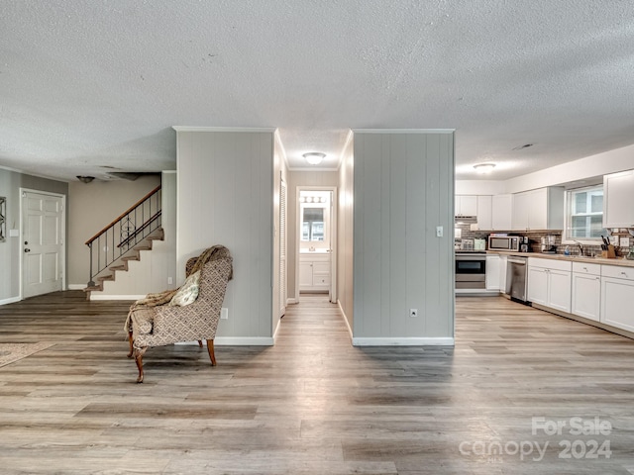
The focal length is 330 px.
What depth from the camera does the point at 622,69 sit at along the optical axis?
2.31m

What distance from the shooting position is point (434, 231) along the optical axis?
12.1 feet

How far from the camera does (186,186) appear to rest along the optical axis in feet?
12.0

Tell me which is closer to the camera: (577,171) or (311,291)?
(577,171)

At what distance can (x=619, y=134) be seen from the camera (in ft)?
12.4

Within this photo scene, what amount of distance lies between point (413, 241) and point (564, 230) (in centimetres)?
402

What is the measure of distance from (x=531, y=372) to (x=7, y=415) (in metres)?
4.14

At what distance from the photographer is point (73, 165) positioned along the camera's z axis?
5688 millimetres

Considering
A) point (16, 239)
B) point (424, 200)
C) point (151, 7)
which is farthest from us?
point (16, 239)

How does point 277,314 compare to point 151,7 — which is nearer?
point 151,7

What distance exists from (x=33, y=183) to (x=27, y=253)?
4.61 feet

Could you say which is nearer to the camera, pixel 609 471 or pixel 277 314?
pixel 609 471

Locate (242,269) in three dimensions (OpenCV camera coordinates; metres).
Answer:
(-0.84, 0.36, 3.66)

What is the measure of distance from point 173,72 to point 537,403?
11.9 ft

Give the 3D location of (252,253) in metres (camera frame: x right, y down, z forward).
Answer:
(-0.73, 0.18, 3.67)

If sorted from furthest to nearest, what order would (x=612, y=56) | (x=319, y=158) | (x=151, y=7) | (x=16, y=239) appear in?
(x=16, y=239) → (x=319, y=158) → (x=612, y=56) → (x=151, y=7)

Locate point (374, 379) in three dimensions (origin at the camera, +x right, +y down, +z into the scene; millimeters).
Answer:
(501, 1229, 2822)

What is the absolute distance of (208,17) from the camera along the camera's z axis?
178cm

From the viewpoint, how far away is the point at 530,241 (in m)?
6.72

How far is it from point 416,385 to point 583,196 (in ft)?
16.9

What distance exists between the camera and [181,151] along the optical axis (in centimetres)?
366

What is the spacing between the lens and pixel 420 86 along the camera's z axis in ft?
8.51

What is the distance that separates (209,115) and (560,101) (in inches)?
127
